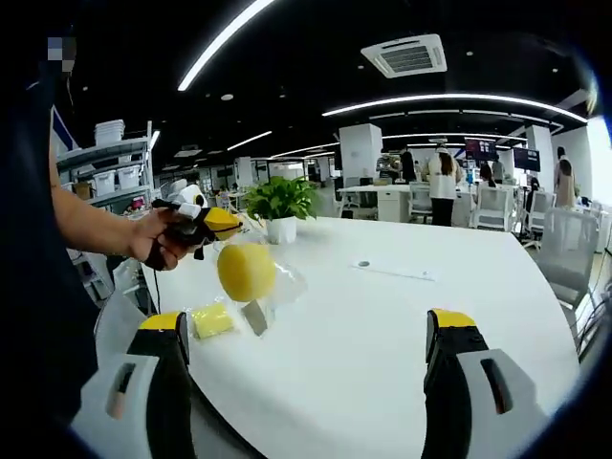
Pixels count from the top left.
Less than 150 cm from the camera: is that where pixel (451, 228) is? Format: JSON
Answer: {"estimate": true}
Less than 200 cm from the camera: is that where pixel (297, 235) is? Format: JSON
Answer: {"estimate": true}
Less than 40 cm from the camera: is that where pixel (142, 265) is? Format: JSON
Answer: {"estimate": false}
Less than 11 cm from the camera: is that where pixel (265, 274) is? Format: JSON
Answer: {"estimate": false}
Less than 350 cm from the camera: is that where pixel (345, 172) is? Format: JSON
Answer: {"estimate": false}
